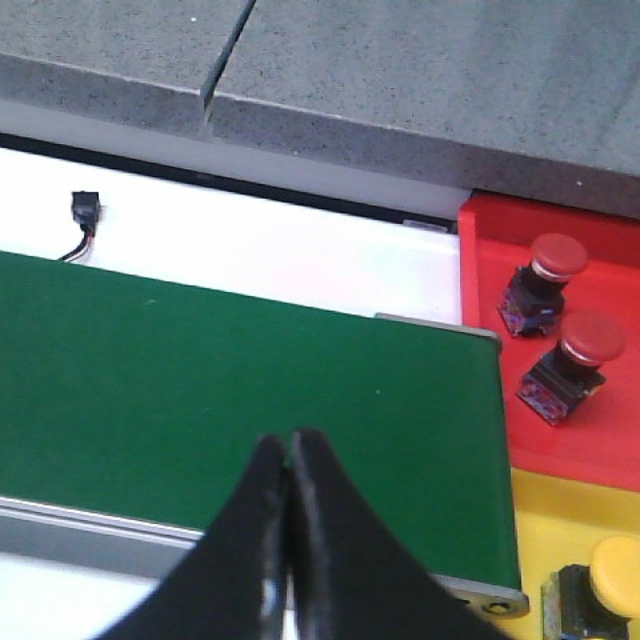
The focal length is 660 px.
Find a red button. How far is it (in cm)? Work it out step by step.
Position in the image: (591, 336)
Opposite edges: (562, 338), (624, 338)
Size in the image = 624 − 562 = 62 px
True size ≈ 3.7 cm
Distance = focal length × true size ÷ size in the image = 660 × 3.7 ÷ 62 = 39.4 cm
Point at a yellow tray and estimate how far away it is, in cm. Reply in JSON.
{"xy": [564, 516], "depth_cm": 39.7}
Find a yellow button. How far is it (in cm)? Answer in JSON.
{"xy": [630, 576], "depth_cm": 30.3}
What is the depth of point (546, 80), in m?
0.565
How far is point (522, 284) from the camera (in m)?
0.474
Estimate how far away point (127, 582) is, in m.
0.352
